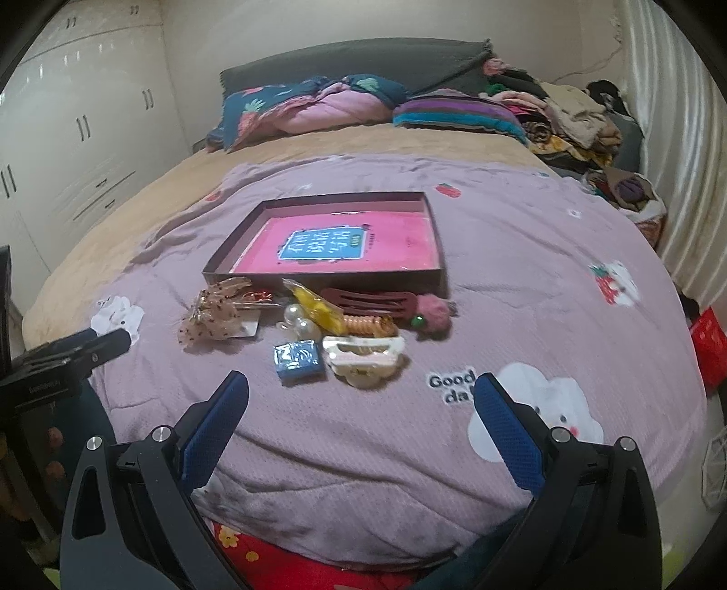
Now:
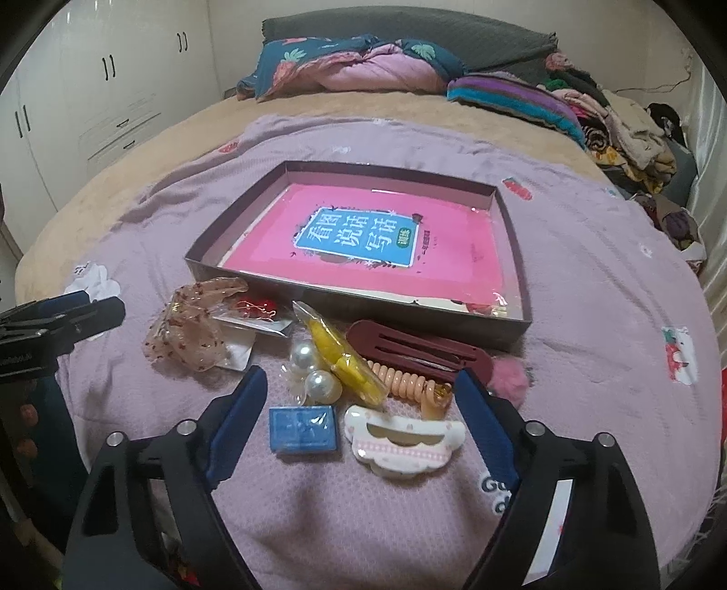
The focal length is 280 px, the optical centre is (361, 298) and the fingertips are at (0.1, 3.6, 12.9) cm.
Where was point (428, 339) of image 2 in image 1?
[373, 294]
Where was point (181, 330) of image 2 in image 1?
[210, 311]
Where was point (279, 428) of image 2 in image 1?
[281, 357]
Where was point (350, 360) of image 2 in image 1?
[323, 304]
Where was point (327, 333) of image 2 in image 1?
[306, 292]
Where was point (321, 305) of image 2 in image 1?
[301, 280]
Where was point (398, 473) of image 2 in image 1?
[363, 373]
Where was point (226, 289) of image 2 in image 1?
[237, 284]
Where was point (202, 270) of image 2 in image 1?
[217, 278]
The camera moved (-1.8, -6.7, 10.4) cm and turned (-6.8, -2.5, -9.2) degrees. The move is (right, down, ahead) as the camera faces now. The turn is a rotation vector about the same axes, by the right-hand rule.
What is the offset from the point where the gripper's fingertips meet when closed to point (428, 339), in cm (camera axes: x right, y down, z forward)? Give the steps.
Same point in image 1: (373, 294)
Lens distortion: small
Without the rotation = (373, 294) rotated by (6.8, 2.5, 9.2) degrees = (389, 264)
Disparity in y = 264 - 339 = -75 px
Pixels from centre = 264 - 298 = -34 px
Depth = (focal length · move down - pixels from centre · move ahead) / disparity = (280 · (-6.7) - (-34) · 10.4) / (-75) = (-1876 - (-353.6)) / (-75) = -1522.4 / (-75) = 20.3 cm
Right of the camera ≈ 5.0 cm
Down from the camera ≈ 3.1 cm
Offset = (right, down, depth) - fingertips = (5.0, 3.1, 20.3) - (0.1, 3.6, 12.9) = (4.9, -0.5, 7.4) cm
Is that point where the fingertips would close? no
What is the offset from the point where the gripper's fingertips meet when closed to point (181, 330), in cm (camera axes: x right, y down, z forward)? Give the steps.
Same point in image 1: (210, 311)
Lens distortion: too large to triangulate
Depth ≈ 17.2 cm
Right of the camera ≈ -13.1 cm
Down from the camera ≈ 2.4 cm
Offset = (right, down, depth) - fingertips = (-13.1, 2.4, 17.2) - (0.1, 3.6, 12.9) = (-13.2, -1.2, 4.3) cm
Is that point where the fingertips would close? no
